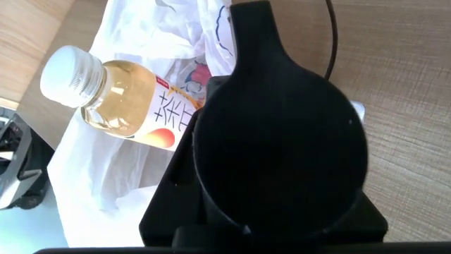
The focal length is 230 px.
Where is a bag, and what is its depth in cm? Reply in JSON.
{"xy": [106, 184], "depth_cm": 33.2}
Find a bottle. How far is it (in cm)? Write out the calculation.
Position in the image: (127, 99)
Edge pixels: (100, 129), (133, 62)
Size in pixels = √((133 - 100)² + (129 - 62)²) = 75 px
Actual size ≈ 6.1 cm
Distance = focal length × actual size / size in pixels = 230 × 6.1 / 75 = 18.7 cm
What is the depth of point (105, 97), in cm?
17.2
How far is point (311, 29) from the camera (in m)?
0.282
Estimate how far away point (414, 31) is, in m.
0.232
